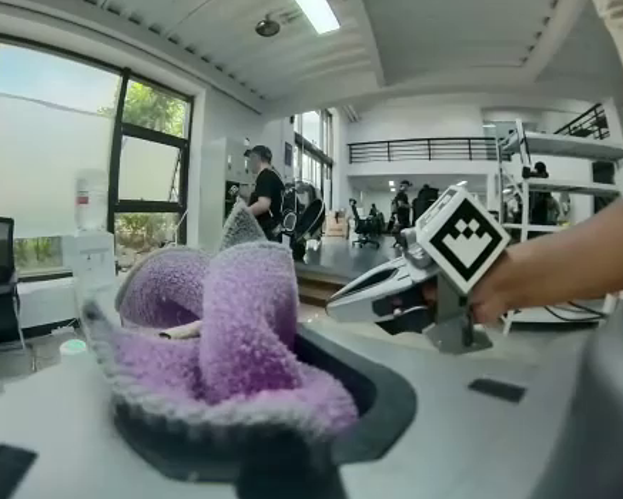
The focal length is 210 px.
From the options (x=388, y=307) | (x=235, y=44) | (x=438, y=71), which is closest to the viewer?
(x=388, y=307)

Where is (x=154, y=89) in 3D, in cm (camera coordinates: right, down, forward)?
(-178.3, -189.4, 165.8)

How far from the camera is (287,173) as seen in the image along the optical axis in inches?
162.68

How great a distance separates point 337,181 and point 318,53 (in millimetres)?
5199

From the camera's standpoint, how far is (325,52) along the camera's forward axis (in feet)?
6.283

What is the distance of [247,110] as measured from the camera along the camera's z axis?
9.239 feet

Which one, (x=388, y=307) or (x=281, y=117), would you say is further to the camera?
(x=281, y=117)

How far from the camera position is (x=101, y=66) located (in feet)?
3.333

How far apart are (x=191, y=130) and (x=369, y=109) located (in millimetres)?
7370

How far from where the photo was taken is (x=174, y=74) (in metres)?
1.598

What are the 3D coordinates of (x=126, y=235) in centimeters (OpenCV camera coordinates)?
(-194.9, -8.4, 175.7)

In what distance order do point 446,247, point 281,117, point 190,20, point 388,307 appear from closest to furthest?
point 446,247, point 388,307, point 190,20, point 281,117

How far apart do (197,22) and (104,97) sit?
1.258 m

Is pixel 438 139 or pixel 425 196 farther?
pixel 438 139

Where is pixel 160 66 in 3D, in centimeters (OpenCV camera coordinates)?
(-152.3, -194.9, 140.4)

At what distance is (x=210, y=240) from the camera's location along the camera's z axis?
2.254 metres

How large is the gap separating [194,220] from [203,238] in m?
0.280

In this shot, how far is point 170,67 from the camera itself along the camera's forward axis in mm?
1511

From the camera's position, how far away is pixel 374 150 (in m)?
7.549

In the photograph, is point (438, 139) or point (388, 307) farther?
point (438, 139)

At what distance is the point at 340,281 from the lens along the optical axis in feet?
9.223

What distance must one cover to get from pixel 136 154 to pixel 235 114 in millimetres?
1583

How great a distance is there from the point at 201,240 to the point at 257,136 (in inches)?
79.15
